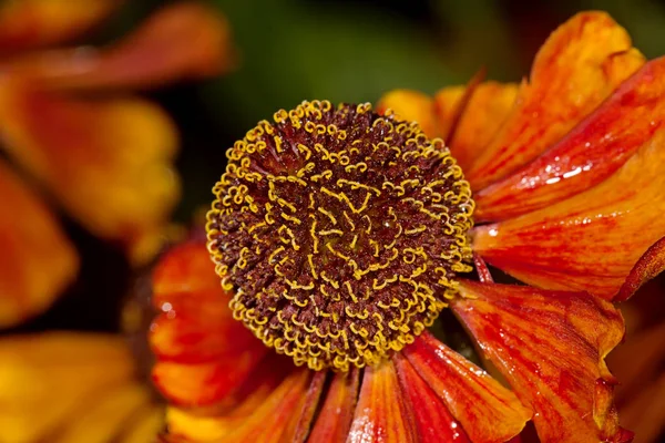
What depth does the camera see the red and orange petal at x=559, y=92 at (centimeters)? 10.6 centimeters, roughly.
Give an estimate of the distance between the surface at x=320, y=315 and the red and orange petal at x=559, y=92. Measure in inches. 0.9 inches
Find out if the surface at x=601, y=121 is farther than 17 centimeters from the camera No.
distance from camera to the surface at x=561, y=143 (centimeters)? The camera is 10.5 centimeters from the surface at x=561, y=143.
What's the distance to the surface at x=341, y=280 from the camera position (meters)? Depth: 0.102 meters.
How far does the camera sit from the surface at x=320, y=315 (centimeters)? Close to 10.3 centimeters.
